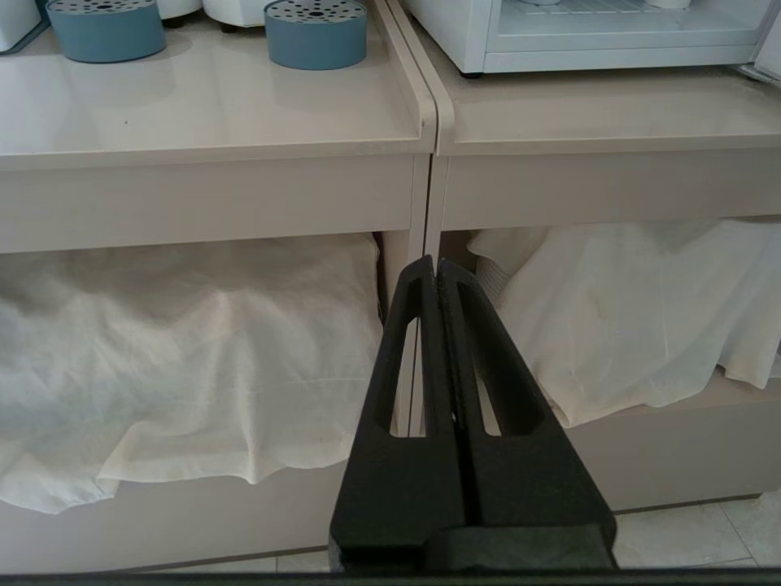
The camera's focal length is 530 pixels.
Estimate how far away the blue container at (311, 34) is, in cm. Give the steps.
True size ≈ 11.2 cm
Endpoints: (266, 34), (365, 34)
Size in the image = 365 - 266 = 99 px
Depth = focal length × true size / size in the image = 530 × 11.2 / 99 = 60.0 cm
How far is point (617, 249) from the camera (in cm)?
74.1
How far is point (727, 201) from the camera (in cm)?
57.6
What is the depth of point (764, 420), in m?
0.933
